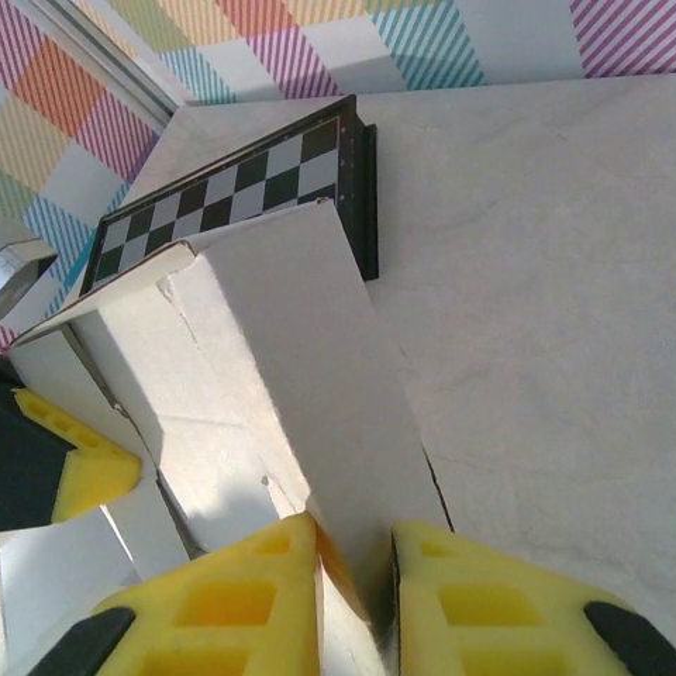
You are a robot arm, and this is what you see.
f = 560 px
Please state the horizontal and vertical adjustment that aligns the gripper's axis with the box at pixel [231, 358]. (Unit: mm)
left 19 mm and up 33 mm
